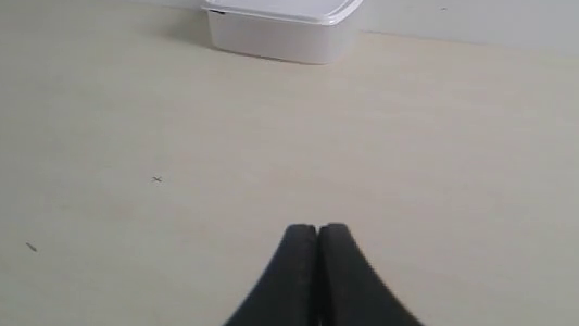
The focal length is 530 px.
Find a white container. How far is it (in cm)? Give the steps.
Pixel: (271, 17)
Opposite edges: (206, 10), (356, 28)
Size in pixels = sqrt((356 - 206)^2 + (28 - 10)^2) = 151 px
True size ≈ 18.5 cm
Depth = focal length * true size / size in pixels = 530 * 18.5 / 151 = 64.9 cm
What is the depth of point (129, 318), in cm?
33.4
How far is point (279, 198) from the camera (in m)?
0.428
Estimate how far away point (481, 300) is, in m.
0.340
